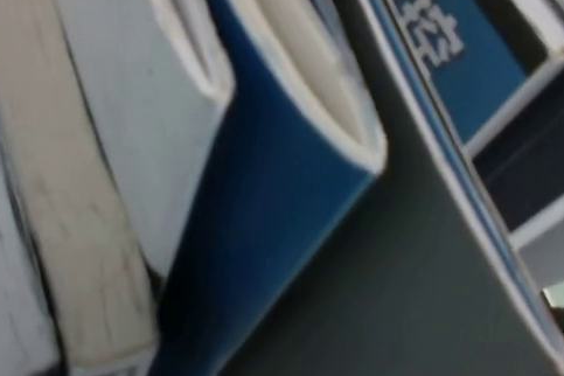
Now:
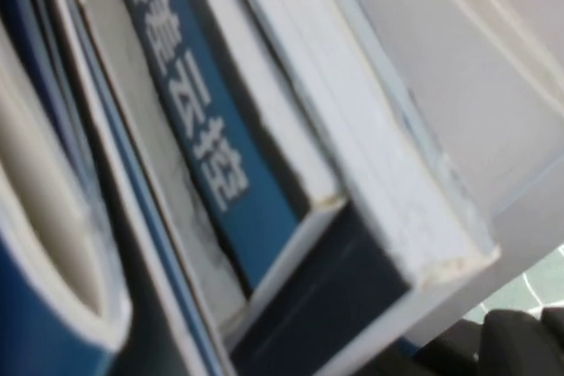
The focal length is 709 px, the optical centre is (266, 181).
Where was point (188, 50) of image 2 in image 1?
out of view
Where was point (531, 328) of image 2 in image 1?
on the gripper
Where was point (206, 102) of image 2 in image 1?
out of view
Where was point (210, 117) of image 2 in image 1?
out of view
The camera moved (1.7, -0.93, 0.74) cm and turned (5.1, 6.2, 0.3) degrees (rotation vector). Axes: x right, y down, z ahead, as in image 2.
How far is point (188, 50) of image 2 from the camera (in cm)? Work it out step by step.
Same point in image 1: out of view, so can't triangulate
Estimated depth ≈ 9.6 cm
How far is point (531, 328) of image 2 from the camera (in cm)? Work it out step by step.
Same point in image 1: it moves with the camera, so can't triangulate
Estimated depth ≈ 10.4 cm
